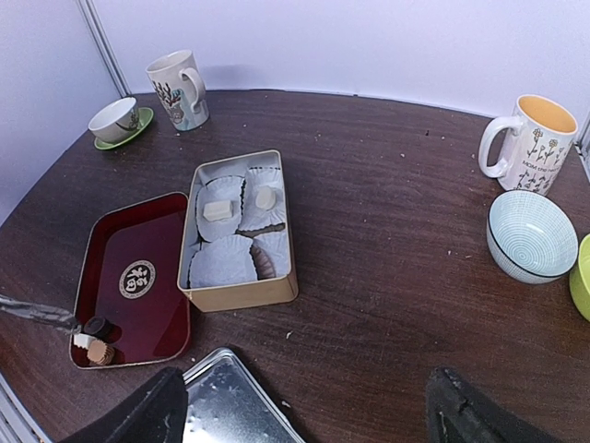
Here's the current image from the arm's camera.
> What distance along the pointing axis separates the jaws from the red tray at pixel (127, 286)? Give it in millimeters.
About 222 millimeters
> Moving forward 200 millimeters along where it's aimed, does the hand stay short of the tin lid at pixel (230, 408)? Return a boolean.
False
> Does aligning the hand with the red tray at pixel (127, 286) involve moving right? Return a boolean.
False
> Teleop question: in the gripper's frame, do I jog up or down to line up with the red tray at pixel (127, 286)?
Down
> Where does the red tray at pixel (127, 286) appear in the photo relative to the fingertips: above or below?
Above
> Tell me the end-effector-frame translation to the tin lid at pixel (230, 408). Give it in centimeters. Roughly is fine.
Left by 7 centimeters, then down by 17 centimeters, then forward by 9 centimeters
